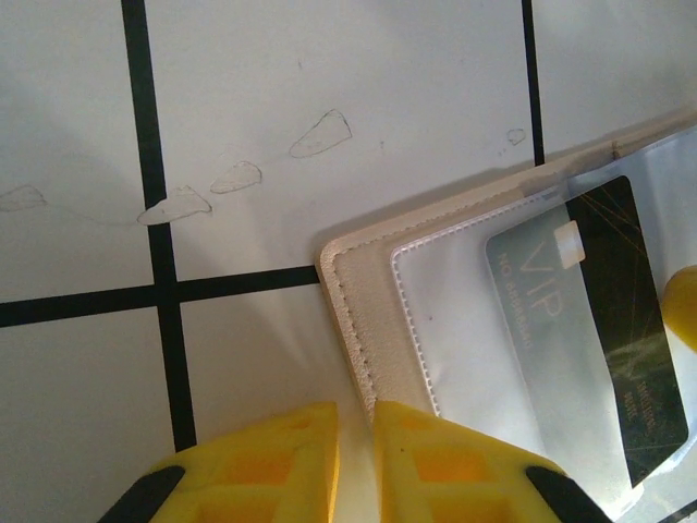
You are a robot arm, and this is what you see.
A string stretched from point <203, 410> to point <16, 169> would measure 0.053 m.
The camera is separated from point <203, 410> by 0.082 m.
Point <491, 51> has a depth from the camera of 0.112 m.
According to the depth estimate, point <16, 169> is 0.070 m from the camera.
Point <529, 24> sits 0.118 m from the camera.
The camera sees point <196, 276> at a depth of 0.082 m.
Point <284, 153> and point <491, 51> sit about 0.065 m from each other.
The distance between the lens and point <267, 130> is 0.088 m.
